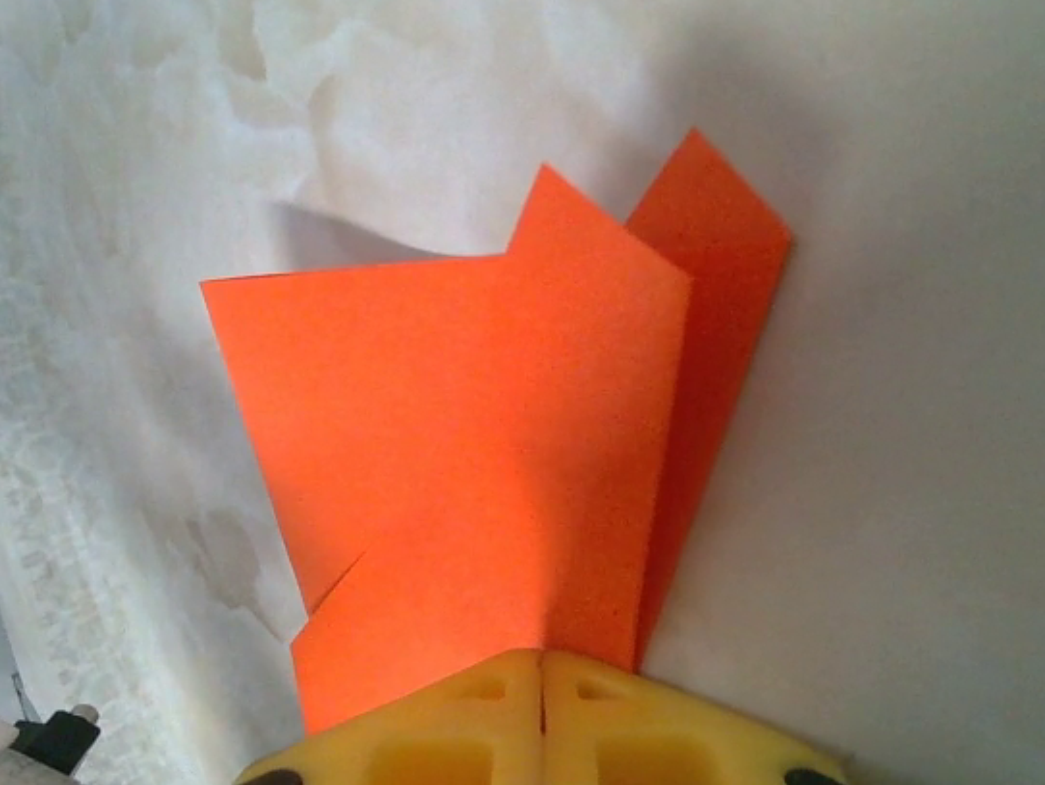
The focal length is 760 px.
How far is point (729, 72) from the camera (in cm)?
5.8
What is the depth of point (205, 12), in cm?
11.4
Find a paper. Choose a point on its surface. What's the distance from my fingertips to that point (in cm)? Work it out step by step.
Where the fingertips would meet: at (541, 690), depth: about 9.3 cm
Paper: at (486, 434), depth: about 8.8 cm
Forward = object depth - fingertip depth = 8.8 - 9.3 = -0.5 cm
Right of the fingertips: about -0.6 cm
Down from the fingertips: about -3.2 cm
Total distance = sqrt(forward^2 + right^2 + down^2) = sqrt((-0.5)^2 + (-0.6)^2 + (-3.2)^2) = 3.3 cm
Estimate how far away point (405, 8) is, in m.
0.082
